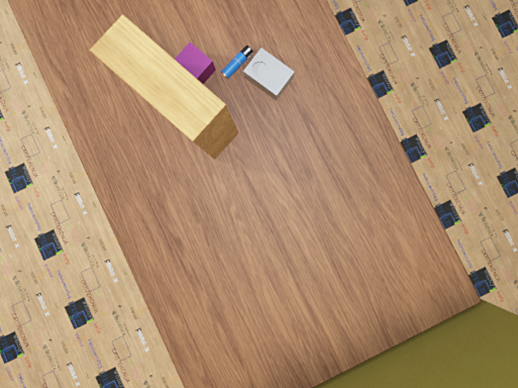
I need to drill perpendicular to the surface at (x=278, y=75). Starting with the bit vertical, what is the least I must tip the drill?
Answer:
0°.
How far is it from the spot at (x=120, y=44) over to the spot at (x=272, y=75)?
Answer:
26.7 cm.
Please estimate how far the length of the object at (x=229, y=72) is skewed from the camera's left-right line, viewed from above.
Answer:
47°.
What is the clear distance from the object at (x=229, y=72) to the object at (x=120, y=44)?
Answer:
5.7 cm.
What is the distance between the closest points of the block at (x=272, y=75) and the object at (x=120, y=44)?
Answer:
8.0 cm.
